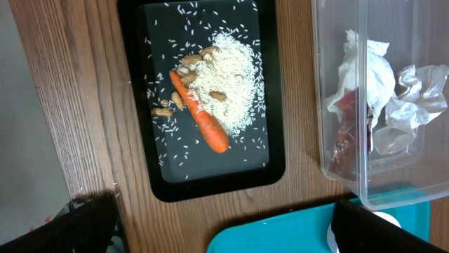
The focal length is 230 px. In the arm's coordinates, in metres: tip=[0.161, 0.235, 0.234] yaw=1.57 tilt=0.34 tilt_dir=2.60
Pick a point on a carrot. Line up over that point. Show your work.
Carrot: at (214, 134)
Where the gripper would land: (194, 123)
Offset right in the image: about 0.026 m
Offset up in the image: about -0.013 m
Image right, in the arm's axes = (cos(yaw), sin(yaw)) = (cos(1.57), sin(1.57)) = (0.001, 1.000)
Image up, in the arm's axes = (-sin(yaw), cos(yaw)) = (-1.000, 0.001)
Move = offset right * image right + offset up * image up = 0.026 * (0.001, 1.000) + (-0.013) * (-1.000, 0.001) = (0.013, 0.026) m
Goal = tip + move = (0.161, 0.235) + (0.013, 0.026) = (0.174, 0.261) m
Distance to move = sqrt(0.013^2 + 0.026^2) = 0.029 m
Lined up before moving (within 0.02 m)? 0.029 >= 0.02, so no
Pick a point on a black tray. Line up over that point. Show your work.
Black tray: at (250, 166)
Where the gripper would land: (194, 123)
Offset right in the image: about 0.085 m
Offset up in the image: about -0.069 m
Image right, in the arm's axes = (cos(yaw), sin(yaw)) = (cos(1.57), sin(1.57)) = (0.001, 1.000)
Image up, in the arm's axes = (-sin(yaw), cos(yaw)) = (-1.000, 0.001)
Move = offset right * image right + offset up * image up = 0.085 * (0.001, 1.000) + (-0.069) * (-1.000, 0.001) = (0.069, 0.085) m
Goal = tip + move = (0.161, 0.235) + (0.069, 0.085) = (0.230, 0.320) m
Distance to move = sqrt(0.069^2 + 0.085^2) = 0.109 m
Lined up before moving (within 0.02 m)? 0.109 >= 0.02, so no
